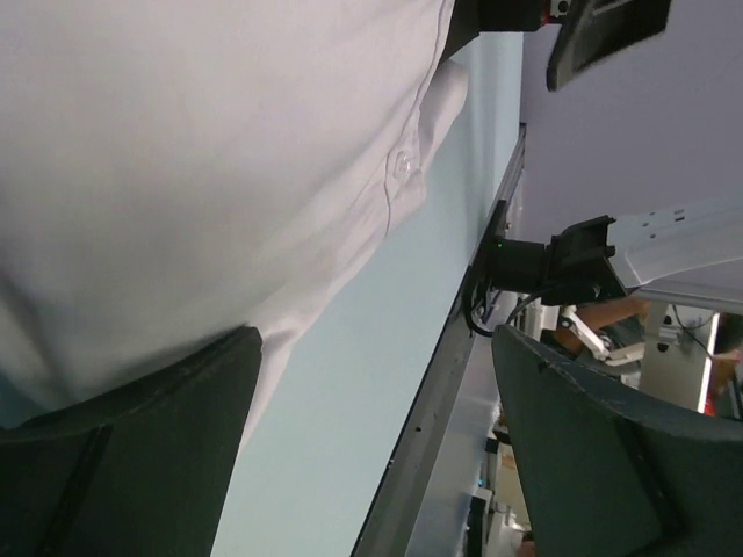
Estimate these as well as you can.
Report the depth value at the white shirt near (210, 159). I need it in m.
about 0.113 metres

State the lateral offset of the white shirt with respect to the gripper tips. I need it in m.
left by 0.037 metres

